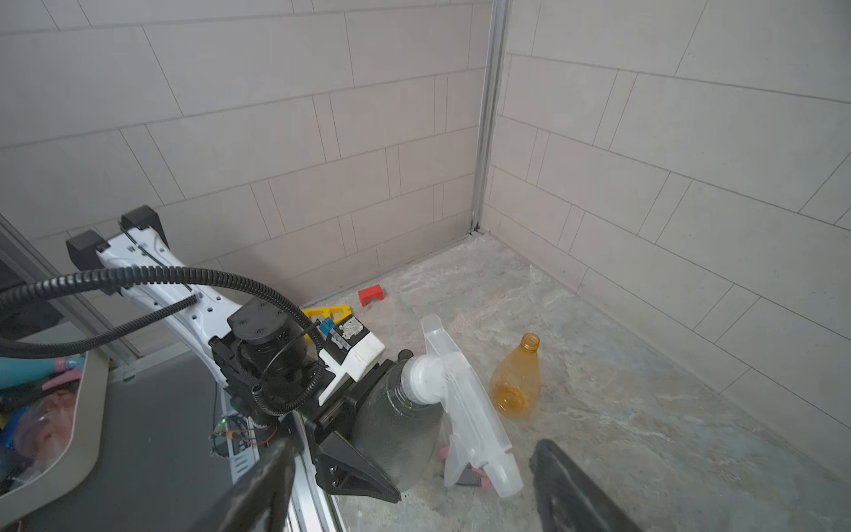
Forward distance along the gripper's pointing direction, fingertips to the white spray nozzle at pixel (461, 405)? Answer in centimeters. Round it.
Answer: For the fingertips to be even with the white spray nozzle at pixel (461, 405), the arm must advance 7 centimeters.
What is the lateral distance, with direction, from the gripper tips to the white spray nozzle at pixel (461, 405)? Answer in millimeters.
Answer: The left/right displacement of the white spray nozzle at pixel (461, 405) relative to the tool tip is 28 millimeters right.
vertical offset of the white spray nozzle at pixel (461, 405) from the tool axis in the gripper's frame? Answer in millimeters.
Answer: The up/down offset of the white spray nozzle at pixel (461, 405) from the tool axis, in the end effector's frame, is 54 millimeters down.
